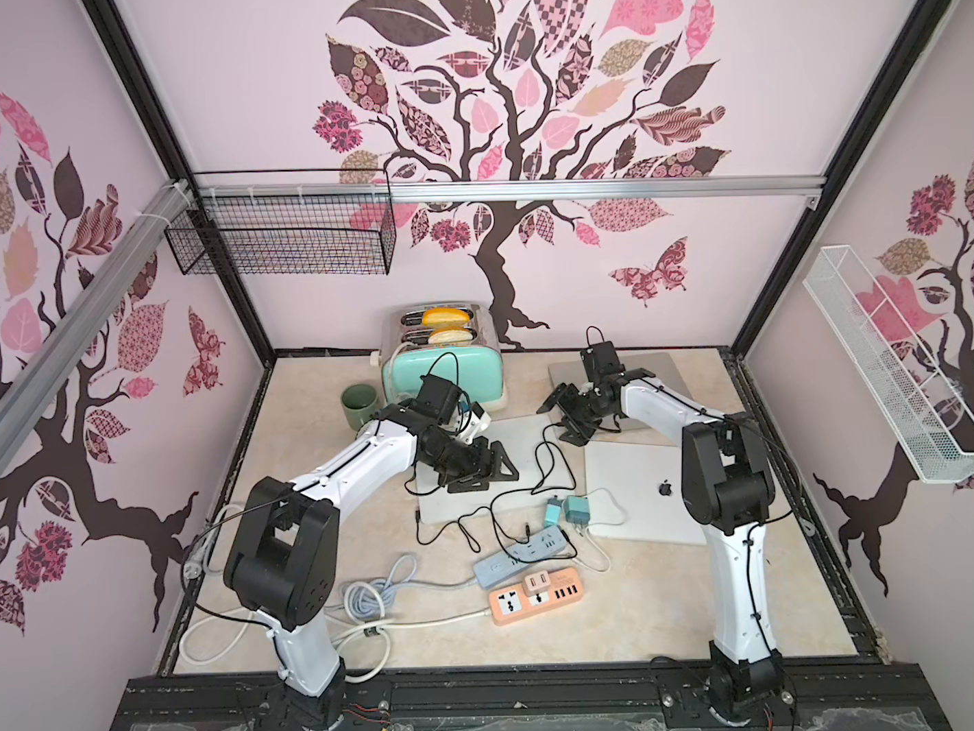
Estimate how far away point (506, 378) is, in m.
1.190
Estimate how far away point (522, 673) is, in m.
0.790
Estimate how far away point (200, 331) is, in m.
0.999
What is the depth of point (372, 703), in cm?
75.0
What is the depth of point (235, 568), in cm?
49.4
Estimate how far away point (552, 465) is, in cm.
100.7
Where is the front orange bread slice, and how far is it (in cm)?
(439, 337), 99.6 cm
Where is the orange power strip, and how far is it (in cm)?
(508, 605), 82.5 cm
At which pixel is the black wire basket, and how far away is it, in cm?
(341, 218), 95.2 cm
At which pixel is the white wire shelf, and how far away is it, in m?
(872, 343), 0.857 m
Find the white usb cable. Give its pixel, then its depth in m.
(626, 518), 0.925 m
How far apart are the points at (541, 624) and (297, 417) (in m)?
0.671
